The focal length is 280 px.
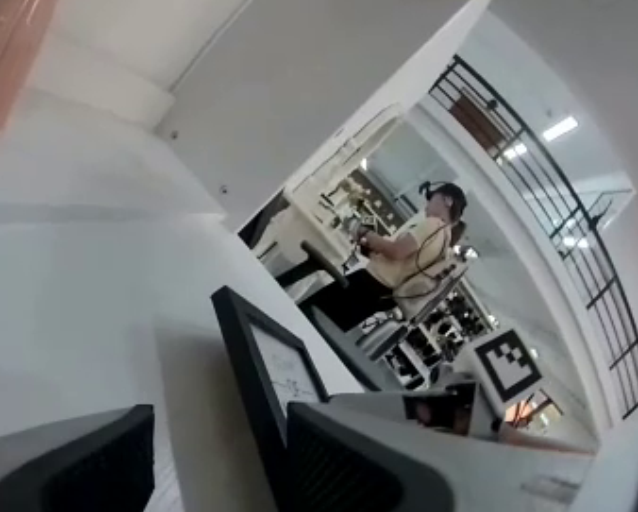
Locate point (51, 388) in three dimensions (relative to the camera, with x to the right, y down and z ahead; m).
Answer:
(-0.109, 0.058, 0.079)

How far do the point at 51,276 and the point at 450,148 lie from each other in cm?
438.8

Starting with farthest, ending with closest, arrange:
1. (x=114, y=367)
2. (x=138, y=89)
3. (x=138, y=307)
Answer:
(x=138, y=89)
(x=138, y=307)
(x=114, y=367)

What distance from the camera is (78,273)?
0.420 ft

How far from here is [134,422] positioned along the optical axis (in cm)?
6.5

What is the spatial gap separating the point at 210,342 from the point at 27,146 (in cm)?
20.8

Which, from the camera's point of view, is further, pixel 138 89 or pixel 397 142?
pixel 397 142

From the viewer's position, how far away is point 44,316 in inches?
3.70

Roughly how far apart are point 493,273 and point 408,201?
183.6 cm

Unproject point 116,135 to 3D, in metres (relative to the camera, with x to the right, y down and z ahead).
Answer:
(-0.229, -0.150, 0.265)

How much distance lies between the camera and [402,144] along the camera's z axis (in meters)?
3.95

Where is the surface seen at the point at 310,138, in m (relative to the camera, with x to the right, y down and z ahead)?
(-0.006, -0.152, 0.364)

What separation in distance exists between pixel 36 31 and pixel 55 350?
0.644 feet

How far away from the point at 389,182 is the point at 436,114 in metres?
1.12

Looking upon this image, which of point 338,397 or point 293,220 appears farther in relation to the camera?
point 293,220

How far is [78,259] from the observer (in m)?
0.13

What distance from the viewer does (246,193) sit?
1.257 feet

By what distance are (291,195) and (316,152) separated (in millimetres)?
1121

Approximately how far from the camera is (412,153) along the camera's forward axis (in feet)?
12.99

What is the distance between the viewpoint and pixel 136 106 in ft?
1.07

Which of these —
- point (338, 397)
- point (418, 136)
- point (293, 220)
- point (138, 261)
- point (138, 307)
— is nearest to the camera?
point (138, 307)

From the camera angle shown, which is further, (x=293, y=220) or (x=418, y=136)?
(x=418, y=136)

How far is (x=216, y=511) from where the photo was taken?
0.11 metres
